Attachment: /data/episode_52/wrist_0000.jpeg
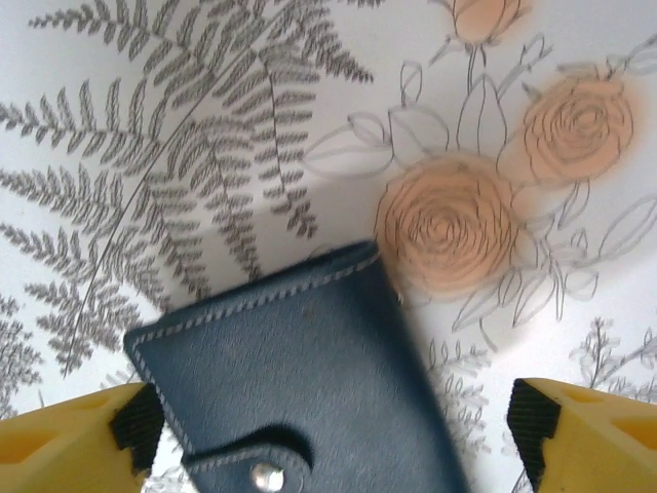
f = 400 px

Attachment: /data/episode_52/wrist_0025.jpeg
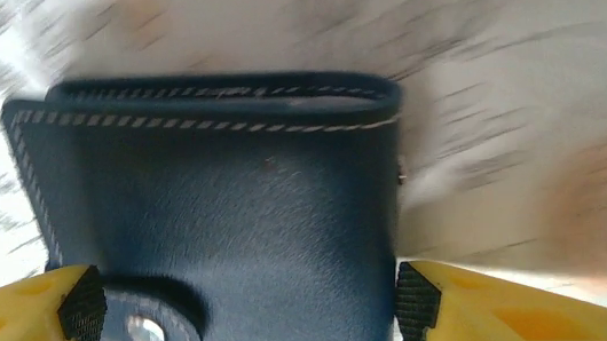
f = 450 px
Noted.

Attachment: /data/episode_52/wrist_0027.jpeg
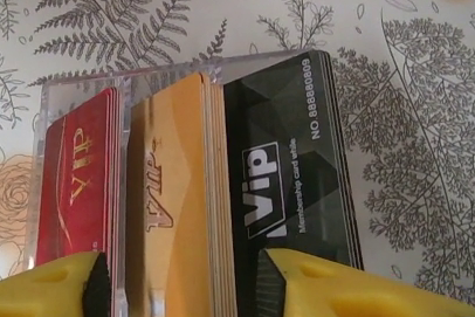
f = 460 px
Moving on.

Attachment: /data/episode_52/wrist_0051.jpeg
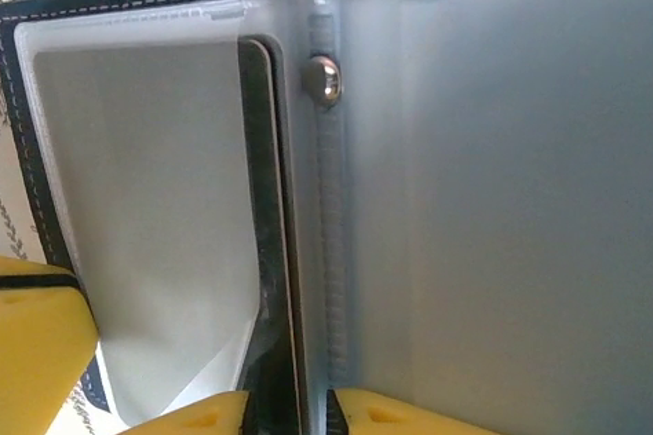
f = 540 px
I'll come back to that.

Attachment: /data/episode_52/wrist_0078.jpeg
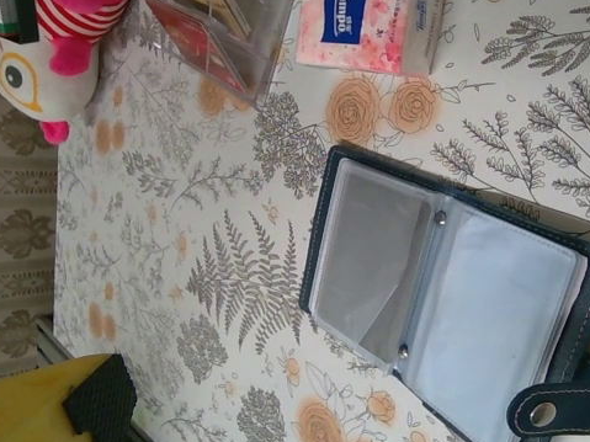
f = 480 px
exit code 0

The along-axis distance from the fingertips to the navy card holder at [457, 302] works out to ten centimetres.
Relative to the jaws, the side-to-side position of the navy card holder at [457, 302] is four centimetres right.
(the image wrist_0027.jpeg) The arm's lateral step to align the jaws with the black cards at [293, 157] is four centimetres right.
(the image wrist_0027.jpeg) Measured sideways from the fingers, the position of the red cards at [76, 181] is four centimetres left.
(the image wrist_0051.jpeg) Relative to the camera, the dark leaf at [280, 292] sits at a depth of eight centimetres.
